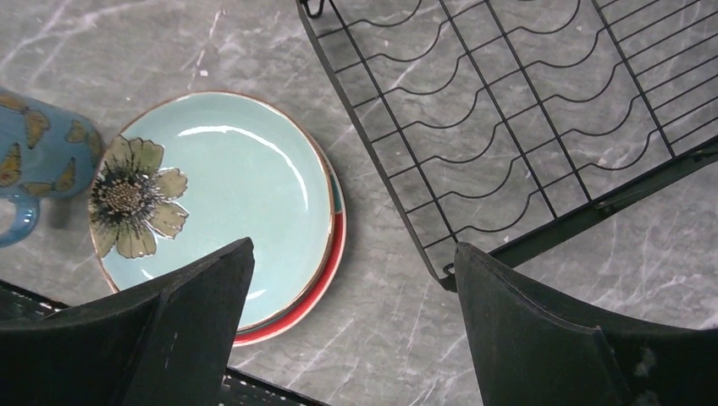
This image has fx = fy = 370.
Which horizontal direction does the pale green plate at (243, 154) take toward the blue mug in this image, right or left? left
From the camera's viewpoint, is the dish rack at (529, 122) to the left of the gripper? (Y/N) N
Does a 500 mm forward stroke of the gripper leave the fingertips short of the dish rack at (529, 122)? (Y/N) N
